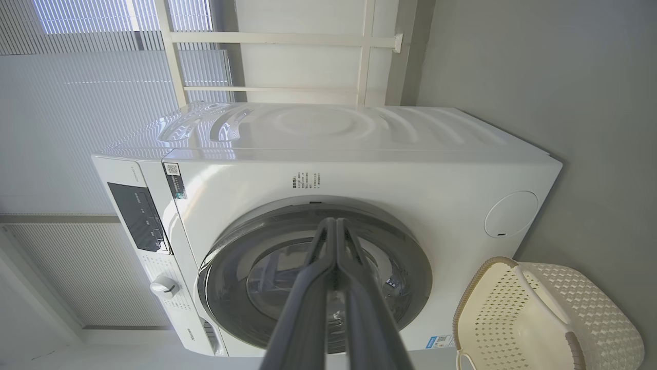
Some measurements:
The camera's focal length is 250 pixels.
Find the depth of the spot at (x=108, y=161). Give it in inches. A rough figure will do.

15

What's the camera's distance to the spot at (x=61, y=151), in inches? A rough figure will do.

43

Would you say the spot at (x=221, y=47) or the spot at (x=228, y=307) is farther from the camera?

spot at (x=221, y=47)

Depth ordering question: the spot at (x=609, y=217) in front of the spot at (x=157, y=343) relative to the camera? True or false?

True

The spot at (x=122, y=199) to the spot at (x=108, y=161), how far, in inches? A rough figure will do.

3

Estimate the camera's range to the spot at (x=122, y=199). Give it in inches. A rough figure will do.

16

